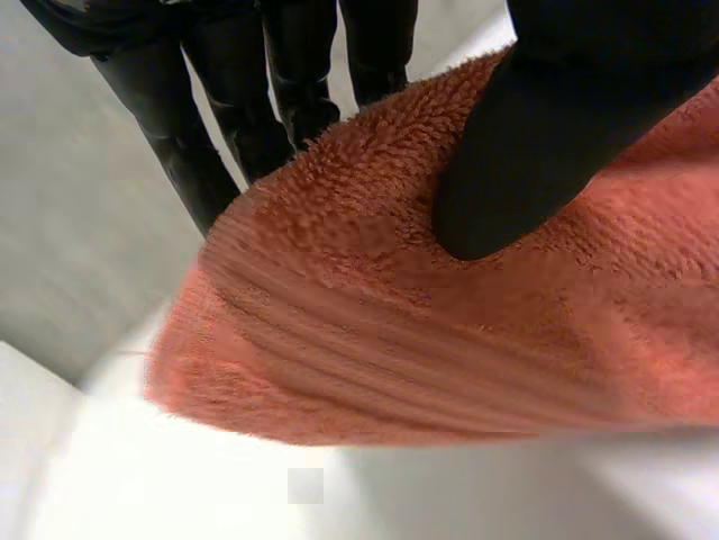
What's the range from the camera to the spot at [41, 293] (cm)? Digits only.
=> 57.1
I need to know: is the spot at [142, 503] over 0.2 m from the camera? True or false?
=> True.
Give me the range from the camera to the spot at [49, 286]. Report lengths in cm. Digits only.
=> 57.2
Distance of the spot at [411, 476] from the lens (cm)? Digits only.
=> 20.4
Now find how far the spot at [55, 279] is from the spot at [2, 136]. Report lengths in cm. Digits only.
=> 17.9
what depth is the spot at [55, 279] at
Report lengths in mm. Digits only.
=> 572
